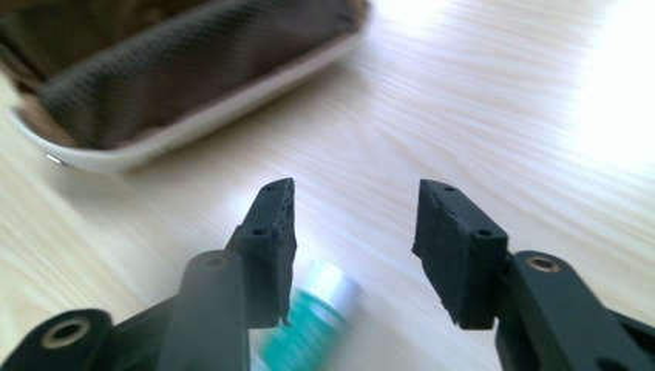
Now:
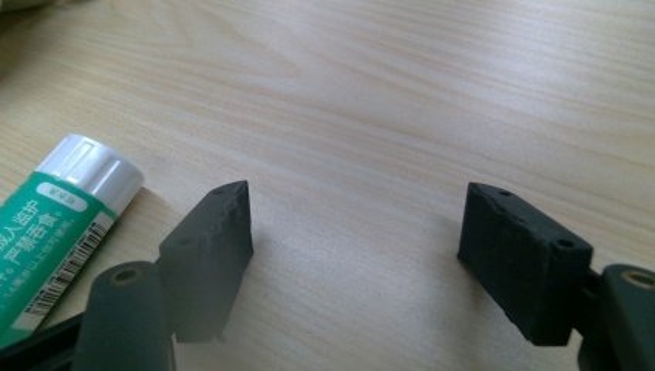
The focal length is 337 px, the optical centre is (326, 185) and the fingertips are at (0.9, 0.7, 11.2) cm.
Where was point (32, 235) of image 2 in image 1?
[311, 347]
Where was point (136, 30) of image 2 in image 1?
[329, 142]
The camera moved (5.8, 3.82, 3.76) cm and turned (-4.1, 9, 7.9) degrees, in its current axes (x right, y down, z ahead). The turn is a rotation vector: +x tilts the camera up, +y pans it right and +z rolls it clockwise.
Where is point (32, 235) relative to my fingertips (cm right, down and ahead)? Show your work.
Match in image 1: (311, 347)
Lens distortion: small
Corrected for the turn = (311, 347) rotated by (4.1, -9, -7.9) degrees = (279, 324)
Shift in x = 279 - 32 = 247 px
Pixels from centre = 279 - 326 = -47 px
Depth = (focal length * move right - pixels from centre * move ahead) / shift = (337 * 5.8 - (-47) * 3.76) / 247 = (1954.6 - (-176.72)) / 247 = 2131.32 / 247 = 8.6 cm
Right of the camera = (x - centre x) * depth / focal length = (32 - 326) * 8.6 / 337 = -7.5 cm
Down from the camera = (y - centre y) * depth / focal length = (235 - 185) * 8.6 / 337 = 1.3 cm
Offset = (right, down, depth) - fingertips = (-7.5, 1.3, 8.6) - (0.9, 0.7, 11.2) = (-8.4, 0.6, -2.6) cm
Between the fingers? no
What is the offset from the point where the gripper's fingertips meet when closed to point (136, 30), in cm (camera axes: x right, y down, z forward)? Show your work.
Match in image 1: (329, 142)
Lens distortion: small
Corrected for the turn = (329, 142) rotated by (4.1, -9, -7.9) degrees = (268, 120)
Shift in x = 268 - 136 = 132 px
Pixels from centre = 268 - 326 = -58 px
Depth = (focal length * move right - pixels from centre * move ahead) / shift = (337 * 5.8 - (-58) * 3.76) / 132 = (1954.6 - (-218.08)) / 132 = 2172.68 / 132 = 16.5 cm
Right of the camera: about -9.5 cm
Down from the camera: about -7.6 cm
Offset = (right, down, depth) - fingertips = (-9.5, -7.6, 16.5) - (0.9, 0.7, 11.2) = (-10.4, -8.3, 5.3) cm
Between the fingers? no
